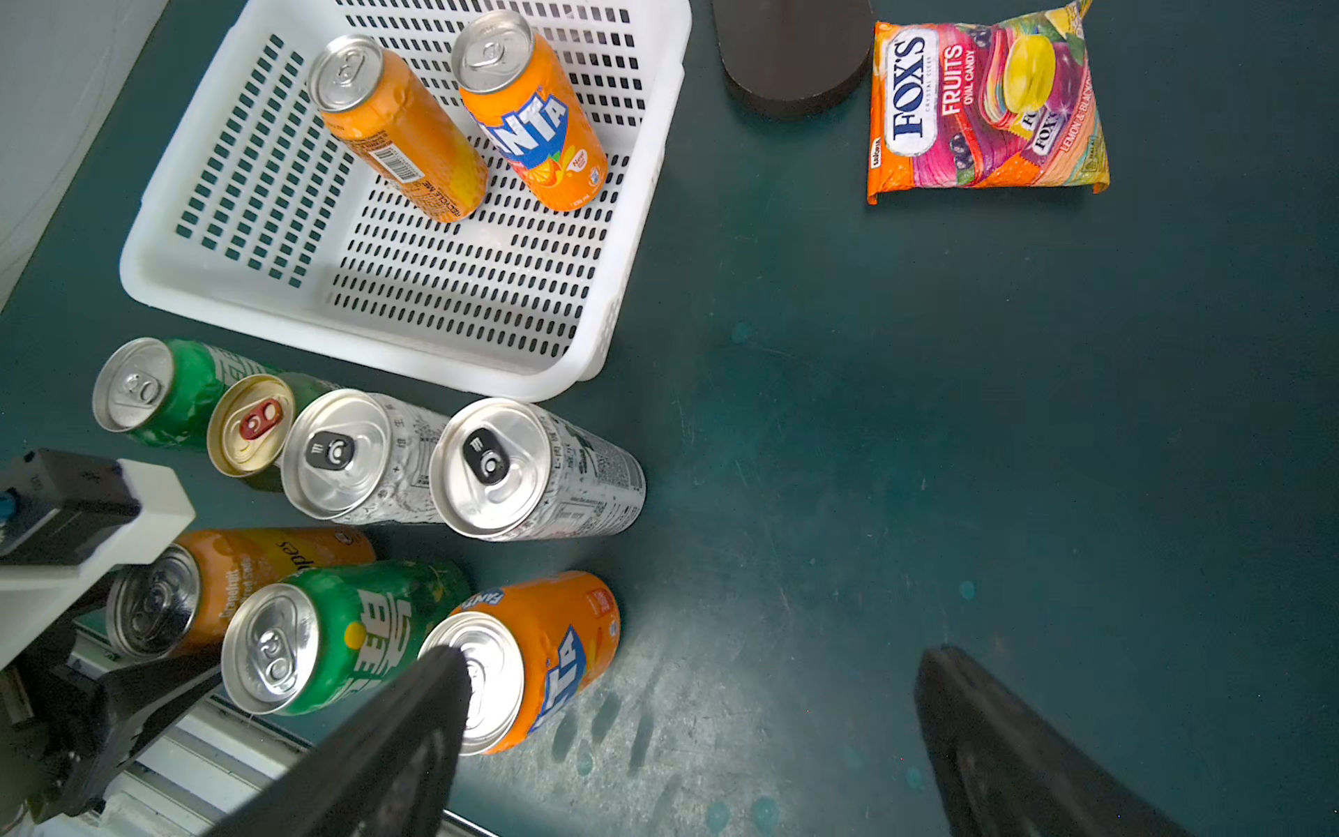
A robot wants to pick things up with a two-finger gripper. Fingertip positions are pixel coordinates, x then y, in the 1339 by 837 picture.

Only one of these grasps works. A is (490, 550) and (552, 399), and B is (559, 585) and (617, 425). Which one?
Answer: A

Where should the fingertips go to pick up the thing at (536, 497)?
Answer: [[503, 564], [554, 395]]

